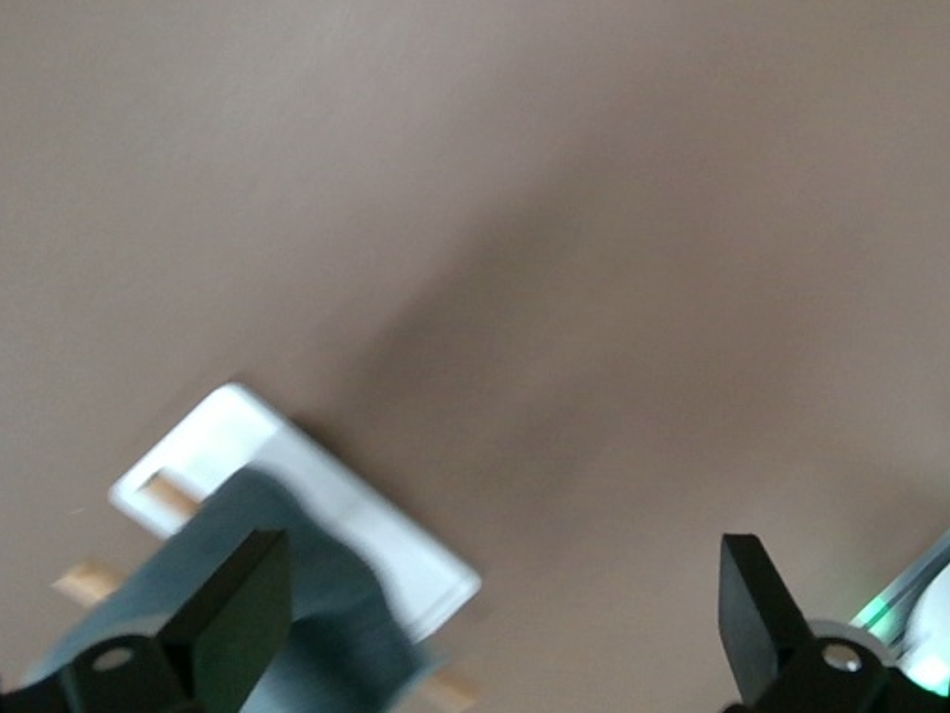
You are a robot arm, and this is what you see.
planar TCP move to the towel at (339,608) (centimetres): left by 6.9, down by 7.0
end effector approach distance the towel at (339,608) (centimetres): 9.4
